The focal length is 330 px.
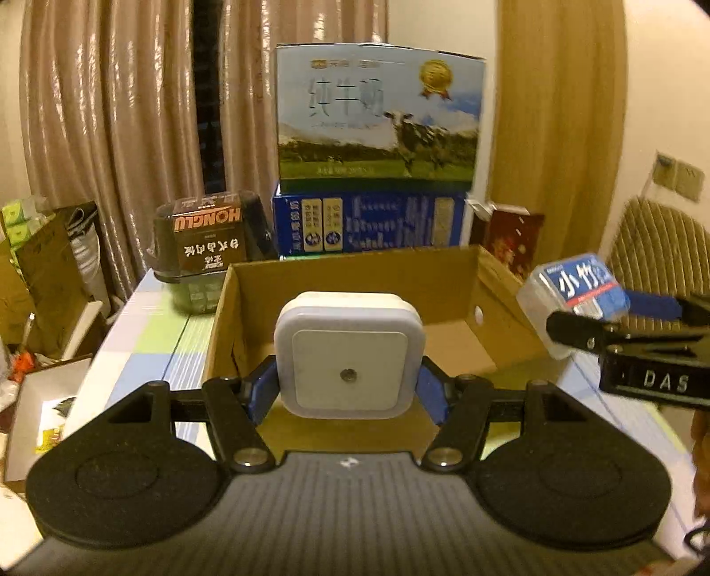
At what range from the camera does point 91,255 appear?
3.536ft

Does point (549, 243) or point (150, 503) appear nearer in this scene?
point (150, 503)

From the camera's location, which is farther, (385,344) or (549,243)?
(549,243)

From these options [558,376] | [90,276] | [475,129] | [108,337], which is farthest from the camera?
[90,276]

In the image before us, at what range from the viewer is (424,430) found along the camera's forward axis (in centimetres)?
25.1

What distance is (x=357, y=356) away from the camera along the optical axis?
4.86 inches

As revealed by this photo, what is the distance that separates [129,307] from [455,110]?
608 mm

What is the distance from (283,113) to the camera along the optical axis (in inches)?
14.18

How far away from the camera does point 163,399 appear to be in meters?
0.078

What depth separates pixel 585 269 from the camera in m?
0.169

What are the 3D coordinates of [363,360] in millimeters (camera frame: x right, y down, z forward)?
(5, 29, 124)

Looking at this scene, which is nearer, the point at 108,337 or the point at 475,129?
the point at 475,129

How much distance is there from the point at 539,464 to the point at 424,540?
0.029 meters

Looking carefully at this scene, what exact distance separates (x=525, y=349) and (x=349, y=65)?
1.298 ft

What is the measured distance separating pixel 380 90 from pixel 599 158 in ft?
2.428

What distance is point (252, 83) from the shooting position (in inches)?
45.63

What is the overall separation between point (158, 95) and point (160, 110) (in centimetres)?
6.4

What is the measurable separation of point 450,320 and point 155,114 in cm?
136.3

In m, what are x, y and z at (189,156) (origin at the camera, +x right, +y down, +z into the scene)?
(-0.670, -0.529, 1.196)

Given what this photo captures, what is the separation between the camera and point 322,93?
13.87 inches

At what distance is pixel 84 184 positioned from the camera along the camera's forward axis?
1.119m

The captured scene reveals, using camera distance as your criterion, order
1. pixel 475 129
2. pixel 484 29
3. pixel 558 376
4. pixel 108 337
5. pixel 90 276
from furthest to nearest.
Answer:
pixel 90 276 > pixel 484 29 > pixel 108 337 > pixel 475 129 > pixel 558 376

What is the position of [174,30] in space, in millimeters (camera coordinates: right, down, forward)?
(-720, -1041, 915)
